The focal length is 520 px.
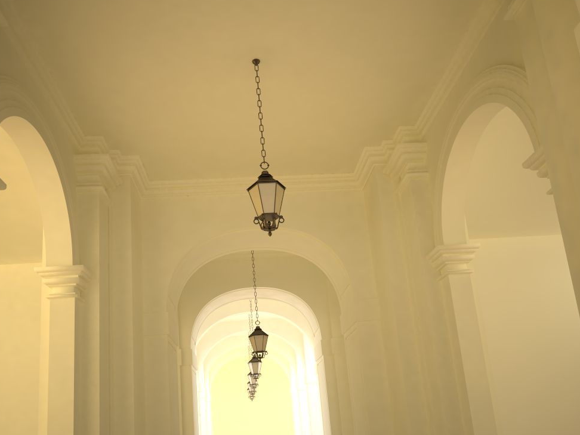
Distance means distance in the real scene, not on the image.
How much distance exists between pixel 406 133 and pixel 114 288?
5682mm

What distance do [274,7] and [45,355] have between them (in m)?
5.71

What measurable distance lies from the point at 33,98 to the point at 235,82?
106 inches

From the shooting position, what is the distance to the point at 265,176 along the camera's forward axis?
22.4 ft

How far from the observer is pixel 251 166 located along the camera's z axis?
10.3 meters

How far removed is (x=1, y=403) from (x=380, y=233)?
10.6 meters

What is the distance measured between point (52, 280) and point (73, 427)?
2.13 metres

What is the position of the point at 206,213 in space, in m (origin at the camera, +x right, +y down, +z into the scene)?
(-1.65, -0.07, 10.50)

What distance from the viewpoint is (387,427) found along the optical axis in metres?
9.14

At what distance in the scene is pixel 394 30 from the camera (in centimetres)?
729

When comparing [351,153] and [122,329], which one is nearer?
[122,329]

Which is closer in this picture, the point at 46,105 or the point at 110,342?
the point at 46,105

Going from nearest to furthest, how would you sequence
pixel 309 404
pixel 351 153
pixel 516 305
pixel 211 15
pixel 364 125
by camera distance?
pixel 211 15
pixel 364 125
pixel 351 153
pixel 516 305
pixel 309 404

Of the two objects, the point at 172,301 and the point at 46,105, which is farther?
the point at 172,301

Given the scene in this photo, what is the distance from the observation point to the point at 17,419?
12707mm

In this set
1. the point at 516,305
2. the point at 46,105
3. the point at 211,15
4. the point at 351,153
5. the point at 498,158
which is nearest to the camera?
the point at 211,15

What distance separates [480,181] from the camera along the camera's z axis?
473 inches

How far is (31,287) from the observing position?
14089mm

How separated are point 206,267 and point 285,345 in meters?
13.3

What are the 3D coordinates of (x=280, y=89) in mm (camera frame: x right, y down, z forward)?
(-138, -1877, 8201)

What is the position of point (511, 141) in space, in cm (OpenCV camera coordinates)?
(427, -143, 1049)

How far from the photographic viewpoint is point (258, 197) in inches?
262

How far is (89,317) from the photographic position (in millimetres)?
7767
